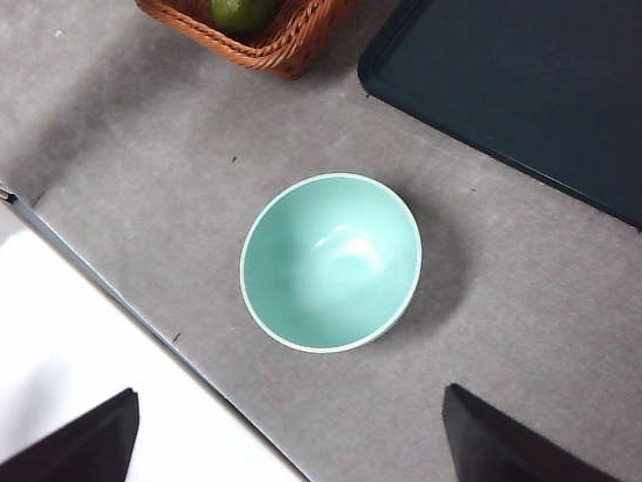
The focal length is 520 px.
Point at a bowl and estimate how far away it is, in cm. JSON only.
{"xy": [332, 250], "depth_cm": 39.1}
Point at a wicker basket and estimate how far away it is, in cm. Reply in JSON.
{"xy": [288, 45], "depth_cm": 38.9}
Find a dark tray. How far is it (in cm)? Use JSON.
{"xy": [541, 84], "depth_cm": 37.4}
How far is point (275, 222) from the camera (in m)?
0.371
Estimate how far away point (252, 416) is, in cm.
38.1
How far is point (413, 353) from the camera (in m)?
0.354
